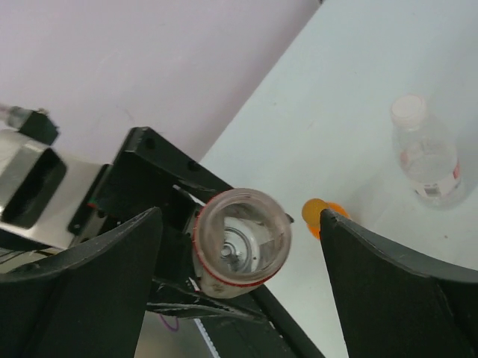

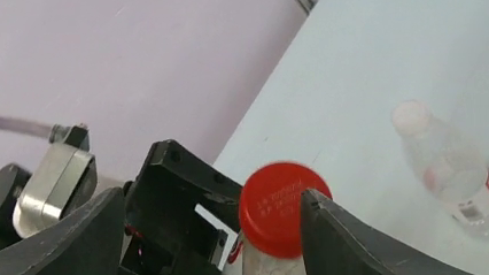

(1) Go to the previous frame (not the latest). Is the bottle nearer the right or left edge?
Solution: right
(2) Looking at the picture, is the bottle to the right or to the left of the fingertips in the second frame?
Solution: right
